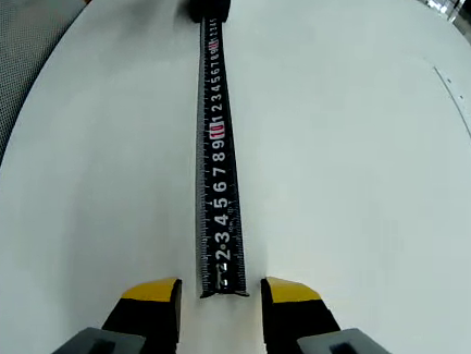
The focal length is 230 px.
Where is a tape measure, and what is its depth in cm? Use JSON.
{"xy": [219, 222], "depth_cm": 12.2}
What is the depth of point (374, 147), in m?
0.156
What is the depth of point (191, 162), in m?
0.154
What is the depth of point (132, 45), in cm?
21.0
